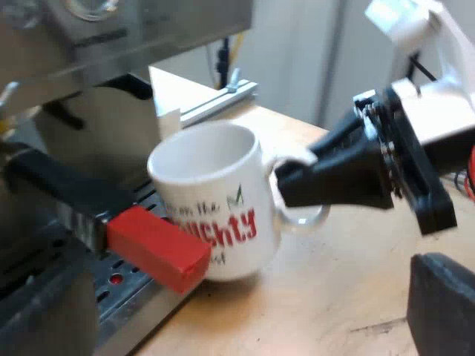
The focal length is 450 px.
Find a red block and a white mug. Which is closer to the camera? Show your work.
Red block: at (168, 254), depth ≈ 19.0 cm
White mug: at (208, 196), depth ≈ 29.0 cm
Comparison: 19.0 < 29.0
Answer: red block
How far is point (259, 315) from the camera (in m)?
0.408
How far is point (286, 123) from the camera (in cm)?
72.6
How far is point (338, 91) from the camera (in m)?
1.534
